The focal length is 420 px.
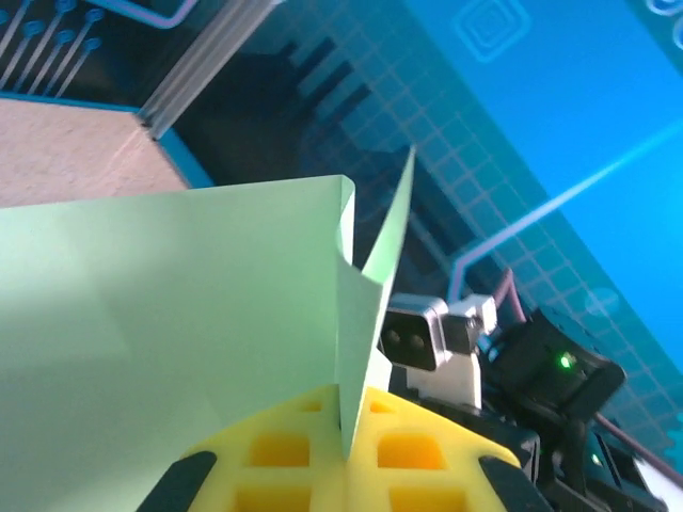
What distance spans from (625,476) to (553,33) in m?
0.50

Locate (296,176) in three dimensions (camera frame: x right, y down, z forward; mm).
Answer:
(-75, -130, 685)

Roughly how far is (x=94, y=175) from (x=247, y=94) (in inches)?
10.86

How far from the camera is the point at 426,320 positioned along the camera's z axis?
0.24 m

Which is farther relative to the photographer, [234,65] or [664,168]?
[234,65]

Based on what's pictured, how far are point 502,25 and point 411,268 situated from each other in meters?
0.36

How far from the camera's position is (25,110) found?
0.49 m

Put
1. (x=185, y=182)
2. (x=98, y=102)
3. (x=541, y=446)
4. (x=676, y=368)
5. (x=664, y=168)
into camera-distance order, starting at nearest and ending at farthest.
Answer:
(x=541, y=446), (x=664, y=168), (x=676, y=368), (x=98, y=102), (x=185, y=182)

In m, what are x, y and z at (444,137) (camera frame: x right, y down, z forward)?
(0.148, -0.170, 0.596)

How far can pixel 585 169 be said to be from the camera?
545mm

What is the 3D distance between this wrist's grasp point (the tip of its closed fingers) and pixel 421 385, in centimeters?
19.7

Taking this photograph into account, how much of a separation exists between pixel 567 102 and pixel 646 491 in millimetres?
447

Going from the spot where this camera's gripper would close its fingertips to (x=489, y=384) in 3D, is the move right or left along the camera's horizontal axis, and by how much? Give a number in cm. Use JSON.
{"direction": "right", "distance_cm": 10.8}

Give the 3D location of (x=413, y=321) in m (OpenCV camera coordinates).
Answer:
(0.043, 0.040, 0.250)

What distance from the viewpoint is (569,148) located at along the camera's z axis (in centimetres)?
54.6

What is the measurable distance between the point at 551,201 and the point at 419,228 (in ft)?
0.61

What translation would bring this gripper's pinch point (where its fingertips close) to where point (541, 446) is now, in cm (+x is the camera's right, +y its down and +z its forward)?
(14.3, 10.3, 20.3)

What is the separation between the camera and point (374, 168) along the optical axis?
0.64 m

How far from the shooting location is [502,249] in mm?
604

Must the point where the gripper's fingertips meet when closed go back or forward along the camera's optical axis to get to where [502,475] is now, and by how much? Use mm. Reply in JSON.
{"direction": "back", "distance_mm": 37}

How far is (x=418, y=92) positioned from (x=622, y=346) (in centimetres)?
46.3

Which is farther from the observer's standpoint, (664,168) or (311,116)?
(311,116)

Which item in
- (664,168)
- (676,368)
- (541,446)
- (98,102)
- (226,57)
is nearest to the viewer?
(541,446)

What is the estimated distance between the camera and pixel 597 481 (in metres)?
0.28

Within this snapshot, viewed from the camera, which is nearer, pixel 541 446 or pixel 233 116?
pixel 541 446

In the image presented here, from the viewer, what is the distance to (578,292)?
58.4cm

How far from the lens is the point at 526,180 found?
0.57 meters
